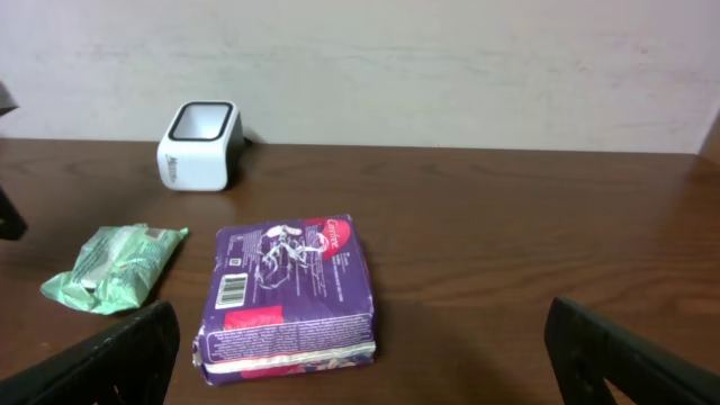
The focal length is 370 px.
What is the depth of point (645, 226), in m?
0.41
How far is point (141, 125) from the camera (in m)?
0.59
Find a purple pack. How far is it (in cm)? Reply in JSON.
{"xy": [286, 325], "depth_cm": 22.2}
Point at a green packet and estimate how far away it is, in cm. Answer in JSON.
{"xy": [106, 286], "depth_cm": 28.4}
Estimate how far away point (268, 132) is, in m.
0.59
